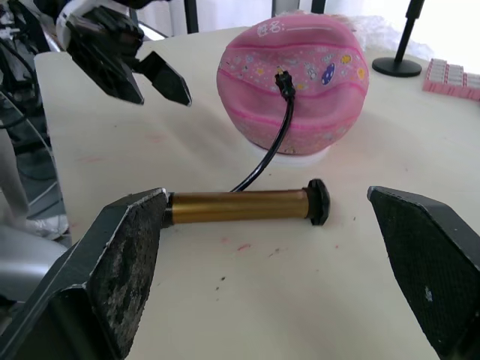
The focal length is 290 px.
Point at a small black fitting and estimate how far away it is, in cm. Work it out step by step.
Location: (317, 193)
Endpoints: (315, 179), (319, 225)
Size in pixels = √((319 - 315)² + (225 - 179)²) = 46 px
Physical size ≈ 4.5 cm
Depth = focal length × physical size / size in pixels = 290 × 4.5 / 46 = 28.4 cm
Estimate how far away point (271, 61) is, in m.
0.36
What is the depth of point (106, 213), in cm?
7.2
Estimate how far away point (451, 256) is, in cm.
6.4
